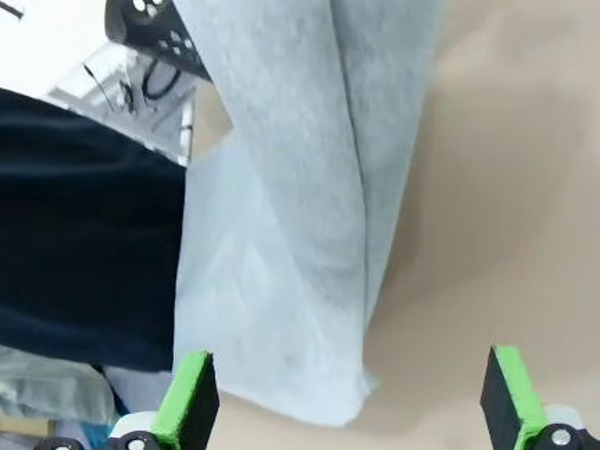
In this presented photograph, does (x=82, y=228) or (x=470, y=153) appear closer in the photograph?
(x=470, y=153)

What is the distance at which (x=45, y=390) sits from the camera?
166.8 centimetres

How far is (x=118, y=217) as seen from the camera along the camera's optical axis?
572 mm

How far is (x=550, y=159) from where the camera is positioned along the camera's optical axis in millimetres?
379

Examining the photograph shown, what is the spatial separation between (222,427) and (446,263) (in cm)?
28.9

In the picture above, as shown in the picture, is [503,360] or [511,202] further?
[511,202]

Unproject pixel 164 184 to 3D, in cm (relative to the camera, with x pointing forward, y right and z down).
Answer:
(63.2, -17.5, -5.2)

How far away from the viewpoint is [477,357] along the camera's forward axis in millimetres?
376

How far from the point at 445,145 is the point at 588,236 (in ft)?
0.514

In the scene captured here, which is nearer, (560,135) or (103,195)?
(560,135)

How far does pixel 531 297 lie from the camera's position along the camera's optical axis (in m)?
0.363

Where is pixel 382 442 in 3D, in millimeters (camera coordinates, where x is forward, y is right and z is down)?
(401, 73, 186)

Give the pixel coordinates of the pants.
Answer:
(327, 95)

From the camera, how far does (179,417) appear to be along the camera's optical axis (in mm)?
101

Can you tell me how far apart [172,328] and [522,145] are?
464 mm

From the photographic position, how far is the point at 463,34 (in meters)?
0.458

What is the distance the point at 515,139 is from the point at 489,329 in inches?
6.35

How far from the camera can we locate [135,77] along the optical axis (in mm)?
2353
